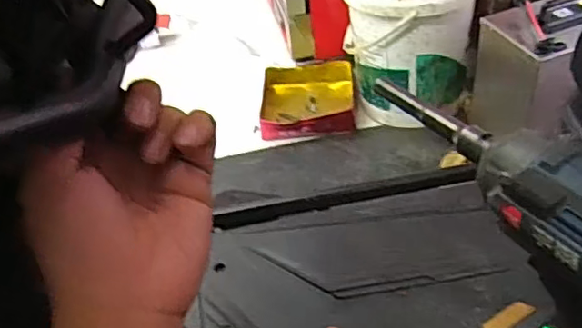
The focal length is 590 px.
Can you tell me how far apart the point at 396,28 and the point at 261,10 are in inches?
32.99

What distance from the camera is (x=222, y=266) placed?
668 millimetres

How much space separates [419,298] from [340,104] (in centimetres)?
92.7

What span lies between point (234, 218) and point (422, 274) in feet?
0.873

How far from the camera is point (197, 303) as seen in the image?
630mm

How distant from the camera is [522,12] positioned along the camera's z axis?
1095 mm

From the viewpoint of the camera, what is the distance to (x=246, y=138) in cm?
146.7

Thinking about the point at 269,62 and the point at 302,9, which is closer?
the point at 302,9

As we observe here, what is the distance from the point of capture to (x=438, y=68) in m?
1.304

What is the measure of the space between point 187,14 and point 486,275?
1.578 m

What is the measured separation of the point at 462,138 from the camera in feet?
1.319

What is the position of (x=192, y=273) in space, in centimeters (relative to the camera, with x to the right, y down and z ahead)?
(-5.1, 5.6, 30.2)

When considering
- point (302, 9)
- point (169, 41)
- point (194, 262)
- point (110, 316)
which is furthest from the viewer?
point (169, 41)

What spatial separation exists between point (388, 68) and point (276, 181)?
362mm

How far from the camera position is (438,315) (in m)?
0.584

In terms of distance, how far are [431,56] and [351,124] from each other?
27.4 cm

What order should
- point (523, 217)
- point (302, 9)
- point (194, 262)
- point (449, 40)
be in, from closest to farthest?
point (194, 262) < point (523, 217) < point (449, 40) < point (302, 9)

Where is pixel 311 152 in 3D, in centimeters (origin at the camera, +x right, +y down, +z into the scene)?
(4.9, -2.8, 139.2)

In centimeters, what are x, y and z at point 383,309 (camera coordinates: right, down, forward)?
(9.5, 15.0, 60.4)

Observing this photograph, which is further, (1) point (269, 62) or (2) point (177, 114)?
(1) point (269, 62)

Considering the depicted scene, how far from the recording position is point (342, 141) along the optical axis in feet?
4.681

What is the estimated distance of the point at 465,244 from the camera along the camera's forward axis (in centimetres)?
67.2

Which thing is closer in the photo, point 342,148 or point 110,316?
point 110,316
